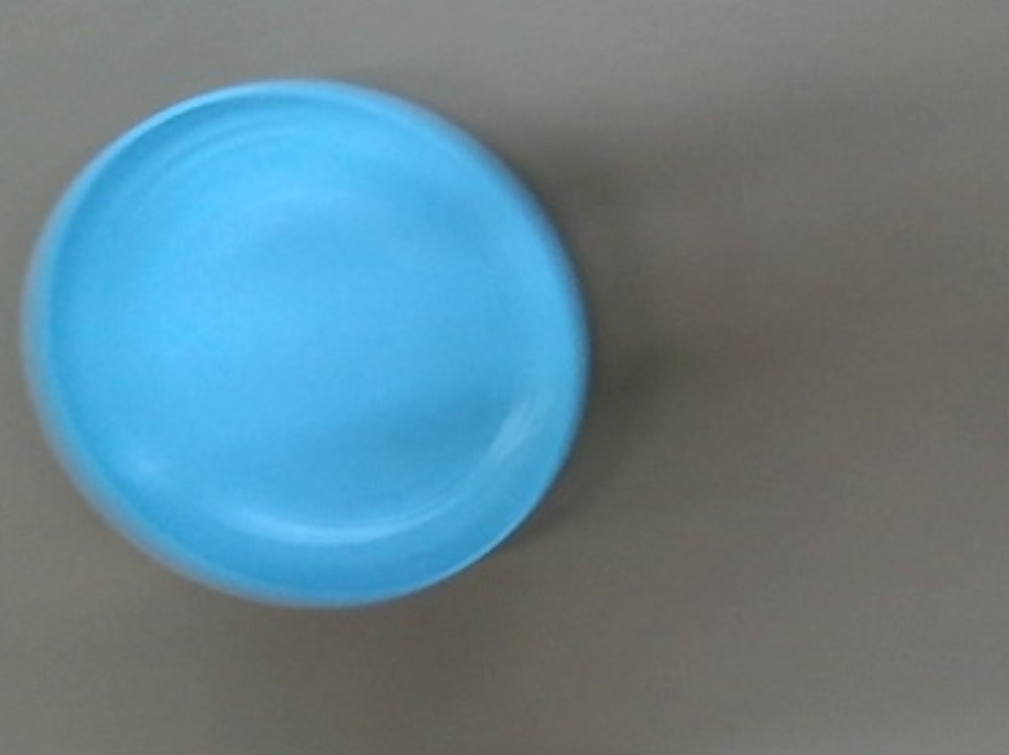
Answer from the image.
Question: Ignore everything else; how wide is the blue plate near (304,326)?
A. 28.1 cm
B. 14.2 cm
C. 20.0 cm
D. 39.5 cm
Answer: C

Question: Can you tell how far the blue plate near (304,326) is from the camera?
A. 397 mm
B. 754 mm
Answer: A

